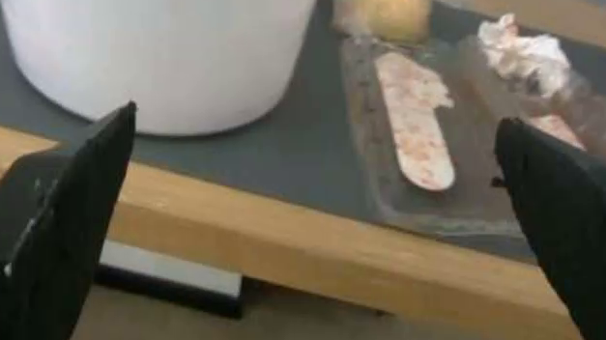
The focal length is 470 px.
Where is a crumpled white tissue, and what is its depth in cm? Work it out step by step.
Location: (530, 54)
Edge pixels: (510, 80), (534, 35)
Apparent size = √((534 - 510)² + (80 - 35)²) = 51 px
Physical size ≈ 5.2 cm
Depth = focal length × physical size / apparent size = 470 × 5.2 / 51 = 47.9 cm
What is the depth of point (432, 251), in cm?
25.7
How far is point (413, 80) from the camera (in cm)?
36.6
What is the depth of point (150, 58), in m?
0.24
